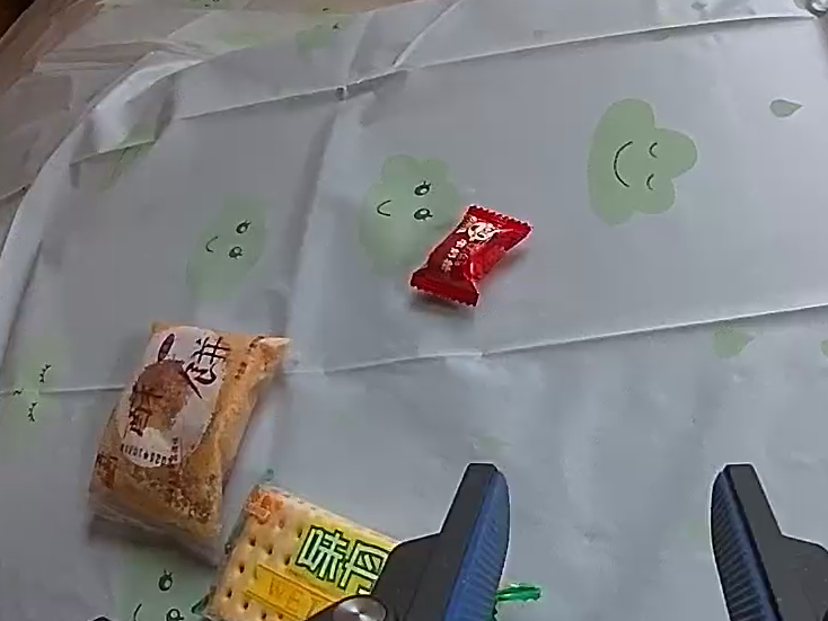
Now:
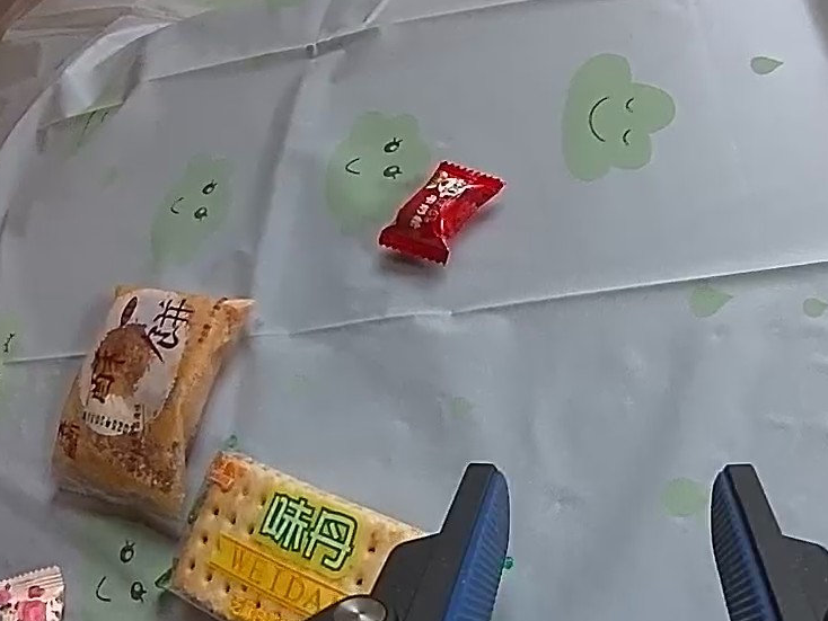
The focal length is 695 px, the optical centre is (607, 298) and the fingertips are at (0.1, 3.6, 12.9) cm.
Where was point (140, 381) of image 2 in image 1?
[178, 415]
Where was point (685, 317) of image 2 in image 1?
[708, 358]
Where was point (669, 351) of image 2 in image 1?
[692, 391]
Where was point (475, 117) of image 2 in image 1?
[504, 161]
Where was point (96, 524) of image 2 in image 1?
[133, 552]
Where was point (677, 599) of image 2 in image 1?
out of view
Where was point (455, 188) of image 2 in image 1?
[484, 233]
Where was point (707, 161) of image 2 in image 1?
[729, 204]
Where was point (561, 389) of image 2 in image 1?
[589, 428]
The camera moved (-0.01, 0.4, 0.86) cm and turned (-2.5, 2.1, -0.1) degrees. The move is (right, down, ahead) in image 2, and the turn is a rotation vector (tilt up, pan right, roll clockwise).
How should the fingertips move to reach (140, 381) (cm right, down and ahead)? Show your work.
In image 1: (178, 415)
Lens distortion: too large to triangulate
Depth by eye: about 20.2 cm
Right of the camera: about -16.4 cm
Down from the camera: about 2.9 cm
From the fingertips = (right, down, depth) - fingertips = (-16.4, 2.9, 20.2) - (0.1, 3.6, 12.9) = (-16.5, -0.7, 7.3) cm
Between the fingers? no
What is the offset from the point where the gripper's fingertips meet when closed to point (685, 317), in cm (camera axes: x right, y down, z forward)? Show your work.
In image 1: (708, 358)
Lens distortion: too large to triangulate
Depth by eye: about 22.1 cm
Right of the camera = (x - centre x) * depth / focal length = (685 - 607) * 22.1 / 695 = 2.5 cm
Down from the camera = (y - centre y) * depth / focal length = (317 - 298) * 22.1 / 695 = 0.6 cm
From the fingertips = (right, down, depth) - fingertips = (2.5, 0.6, 22.1) - (0.1, 3.6, 12.9) = (2.4, -3.0, 9.2) cm
Between the fingers? no
